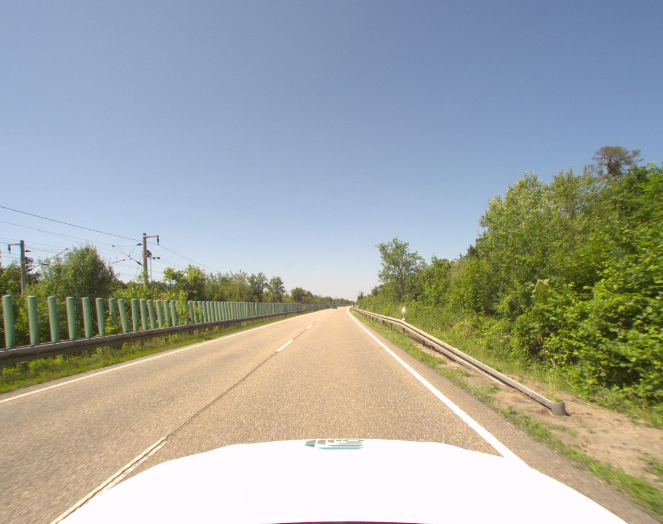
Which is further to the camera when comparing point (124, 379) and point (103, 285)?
point (103, 285)

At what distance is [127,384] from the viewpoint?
7120 mm

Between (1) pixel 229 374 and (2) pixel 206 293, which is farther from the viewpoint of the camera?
(2) pixel 206 293

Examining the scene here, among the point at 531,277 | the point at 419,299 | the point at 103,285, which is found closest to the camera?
the point at 531,277

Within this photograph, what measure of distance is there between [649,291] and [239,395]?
24.6ft

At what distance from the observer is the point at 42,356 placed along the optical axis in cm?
855

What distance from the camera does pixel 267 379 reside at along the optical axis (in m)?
7.31

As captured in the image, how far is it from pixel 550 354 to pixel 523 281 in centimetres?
327

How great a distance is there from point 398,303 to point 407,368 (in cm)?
2794

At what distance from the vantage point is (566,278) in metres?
10.5

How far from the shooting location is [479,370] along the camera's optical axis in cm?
756

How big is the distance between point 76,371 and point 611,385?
11817 millimetres

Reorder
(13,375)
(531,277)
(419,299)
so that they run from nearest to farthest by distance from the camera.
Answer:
(13,375) < (531,277) < (419,299)

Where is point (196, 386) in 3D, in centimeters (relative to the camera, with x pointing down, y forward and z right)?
(238, 676, -264)

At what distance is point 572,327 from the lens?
8842mm

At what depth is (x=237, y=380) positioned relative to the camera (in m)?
7.28

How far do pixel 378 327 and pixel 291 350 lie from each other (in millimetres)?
12381

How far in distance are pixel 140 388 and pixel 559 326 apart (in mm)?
10012

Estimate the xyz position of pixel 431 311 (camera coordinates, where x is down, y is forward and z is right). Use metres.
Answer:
(3.00, 21.84, 6.08)

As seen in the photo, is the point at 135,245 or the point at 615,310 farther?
the point at 135,245

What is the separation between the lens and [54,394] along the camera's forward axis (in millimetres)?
6349

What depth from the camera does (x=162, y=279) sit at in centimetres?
2716

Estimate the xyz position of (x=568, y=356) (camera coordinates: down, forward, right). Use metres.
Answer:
(2.40, 9.10, 6.07)
